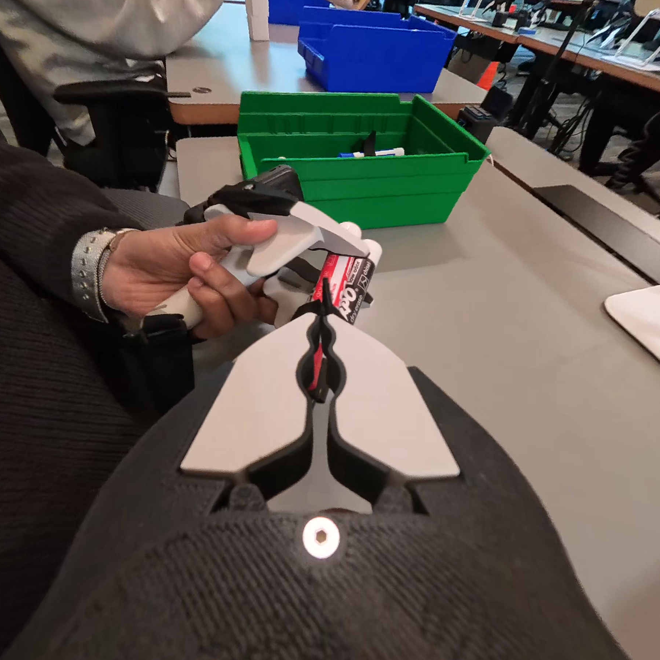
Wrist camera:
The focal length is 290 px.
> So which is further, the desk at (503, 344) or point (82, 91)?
point (82, 91)
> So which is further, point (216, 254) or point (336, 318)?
point (216, 254)
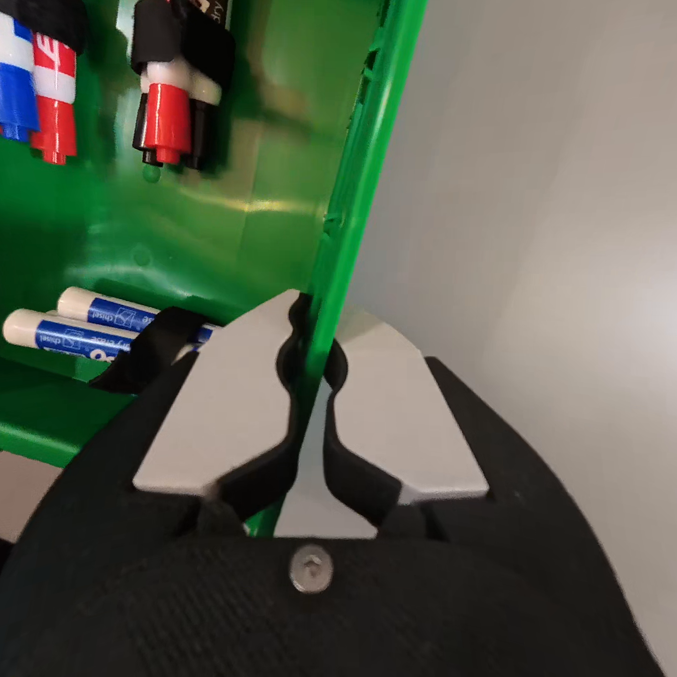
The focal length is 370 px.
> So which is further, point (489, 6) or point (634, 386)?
point (634, 386)
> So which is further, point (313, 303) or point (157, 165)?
point (157, 165)
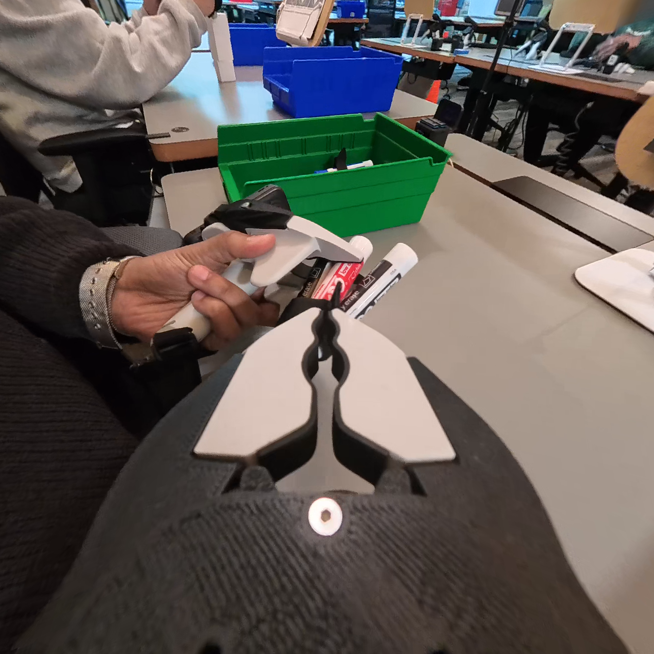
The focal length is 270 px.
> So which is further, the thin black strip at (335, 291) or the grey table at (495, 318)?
the grey table
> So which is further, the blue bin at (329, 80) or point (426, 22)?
point (426, 22)
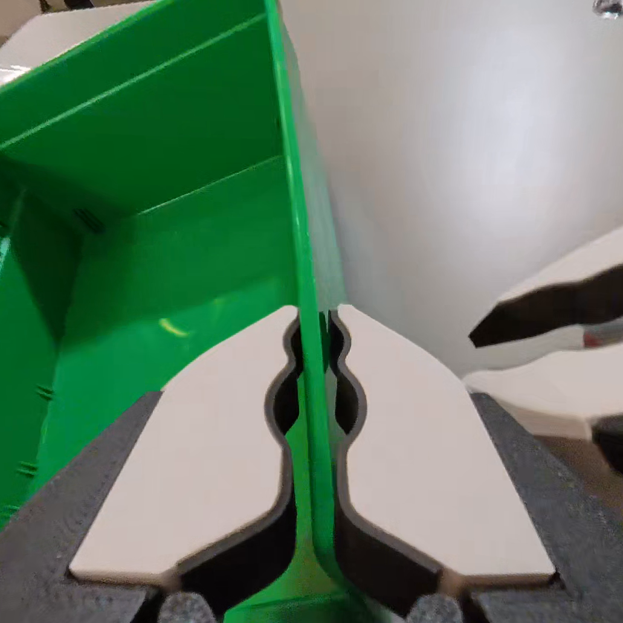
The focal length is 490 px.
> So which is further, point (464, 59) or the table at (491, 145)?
point (464, 59)
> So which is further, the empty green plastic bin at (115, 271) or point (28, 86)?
the empty green plastic bin at (115, 271)
